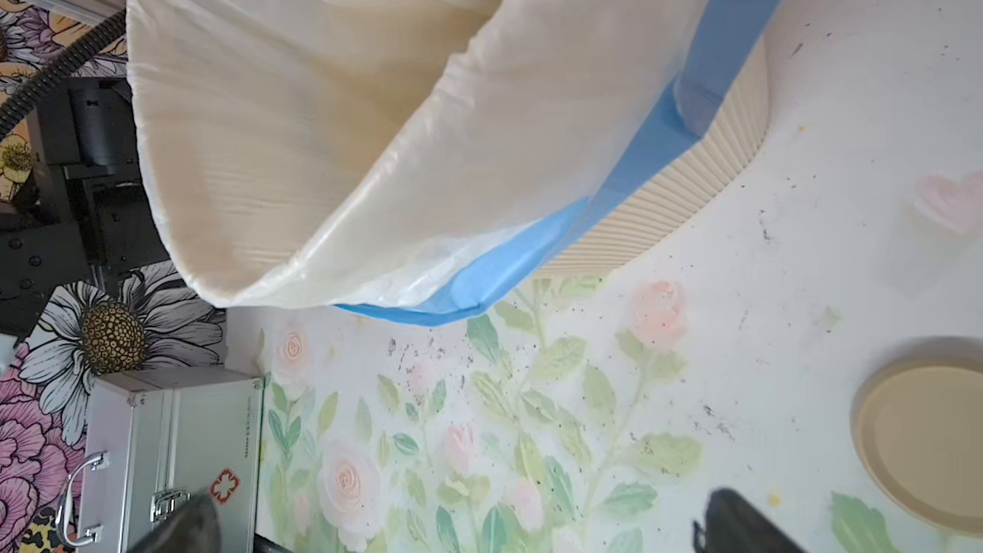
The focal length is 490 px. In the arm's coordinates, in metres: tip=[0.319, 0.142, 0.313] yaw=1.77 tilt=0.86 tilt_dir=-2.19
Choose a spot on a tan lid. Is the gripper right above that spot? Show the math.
Tan lid: at (965, 451)
Where the gripper would land: (742, 363)
Error right in the picture: about 0.103 m
Error up in the picture: about -0.032 m
Picture right, in the arm's axes = (cos(yaw), sin(yaw)) = (cos(1.77), sin(1.77)) = (-0.198, 0.980)
Picture up, in the arm's axes = (-sin(yaw), cos(yaw)) = (-0.980, -0.198)
Move = error right * picture right + error up * picture up = 0.103 * (-0.198, 0.980) + (-0.032) * (-0.980, -0.198) = (0.011, 0.107) m
Target = tip + move = (0.319, 0.142) + (0.011, 0.107) = (0.330, 0.249) m
Length of the move = sqrt(0.011^2 + 0.107^2) = 0.108 m
Lined up (within 0.02 m)? 0.108 >= 0.02, so no
